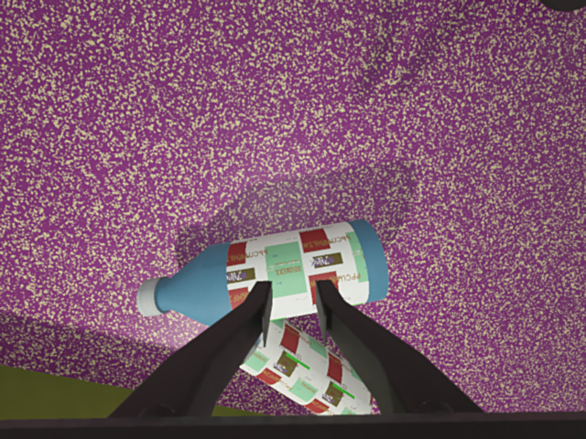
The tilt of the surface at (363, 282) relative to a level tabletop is 4°.
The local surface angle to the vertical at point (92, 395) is 0°.
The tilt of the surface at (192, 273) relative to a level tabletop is 53°.
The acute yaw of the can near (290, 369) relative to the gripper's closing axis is 39°.
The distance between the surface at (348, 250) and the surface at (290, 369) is 115mm.
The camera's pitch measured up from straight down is 10°.
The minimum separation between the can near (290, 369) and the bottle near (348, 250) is 5mm.
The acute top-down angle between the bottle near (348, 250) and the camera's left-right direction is 9°.
